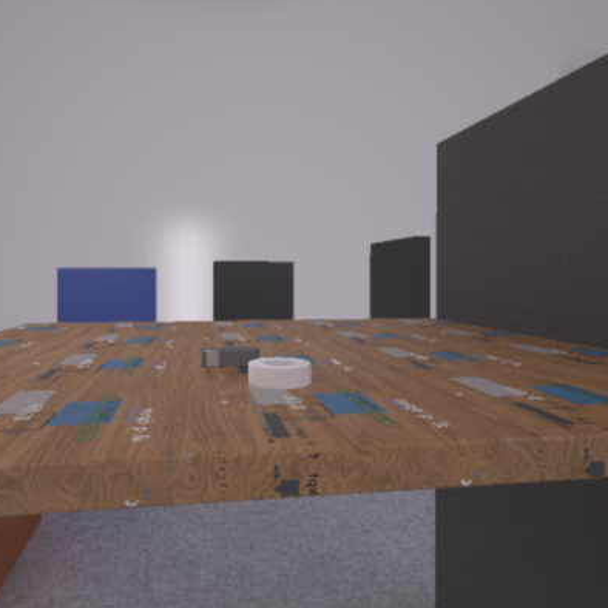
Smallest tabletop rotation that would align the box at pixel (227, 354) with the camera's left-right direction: 11°
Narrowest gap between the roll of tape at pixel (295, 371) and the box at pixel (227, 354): 5.5 centimetres
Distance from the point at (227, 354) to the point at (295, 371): 12.8 centimetres
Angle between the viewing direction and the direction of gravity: 87°
